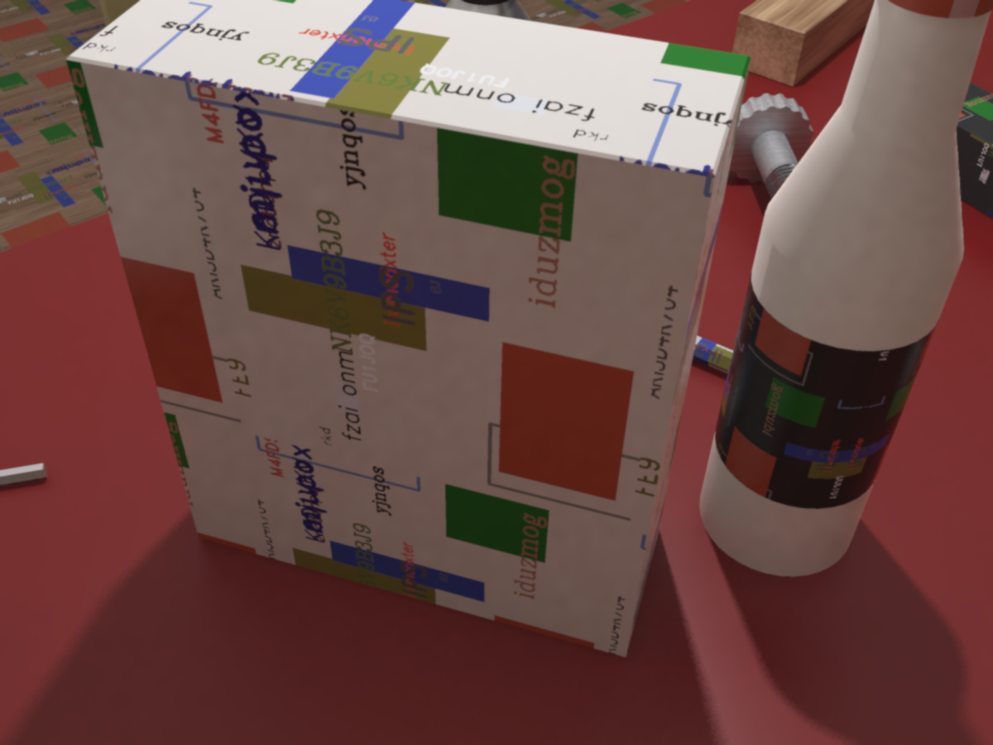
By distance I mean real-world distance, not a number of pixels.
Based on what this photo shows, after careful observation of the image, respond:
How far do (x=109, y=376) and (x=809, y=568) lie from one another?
30.7 cm

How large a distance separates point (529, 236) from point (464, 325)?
0.126 ft

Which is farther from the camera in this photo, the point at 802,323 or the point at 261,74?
the point at 802,323

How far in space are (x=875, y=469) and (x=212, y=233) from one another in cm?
23.6

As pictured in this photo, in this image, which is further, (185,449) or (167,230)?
(185,449)

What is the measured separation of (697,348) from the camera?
0.486 meters

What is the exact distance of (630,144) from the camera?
251mm

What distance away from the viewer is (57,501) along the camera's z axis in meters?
0.427

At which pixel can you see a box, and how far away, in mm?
(418, 285), 292 mm

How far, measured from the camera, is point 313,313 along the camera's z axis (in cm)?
31.2

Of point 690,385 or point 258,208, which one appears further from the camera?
point 690,385

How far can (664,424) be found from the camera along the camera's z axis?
0.979 feet

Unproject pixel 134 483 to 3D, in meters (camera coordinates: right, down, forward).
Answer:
(-0.146, 0.044, 0.434)

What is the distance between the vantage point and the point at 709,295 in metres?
0.527

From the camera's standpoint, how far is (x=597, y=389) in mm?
297

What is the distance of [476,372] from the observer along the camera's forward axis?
1.008 ft

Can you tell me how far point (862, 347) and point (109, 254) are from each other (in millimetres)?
377

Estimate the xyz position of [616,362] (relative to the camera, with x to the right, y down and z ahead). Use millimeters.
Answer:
(32, -3, 288)
